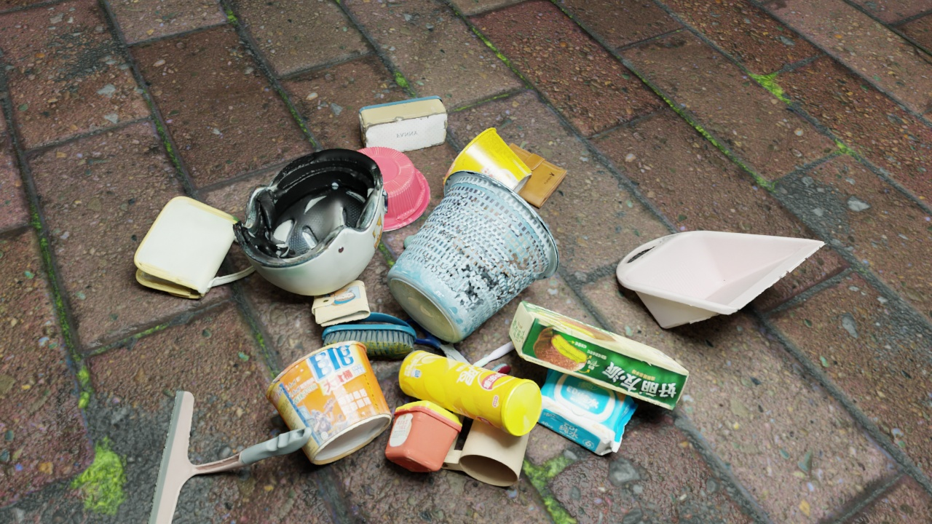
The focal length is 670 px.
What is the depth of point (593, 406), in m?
0.94
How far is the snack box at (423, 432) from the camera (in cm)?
90.7
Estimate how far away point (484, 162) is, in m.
1.15
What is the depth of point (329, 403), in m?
0.85
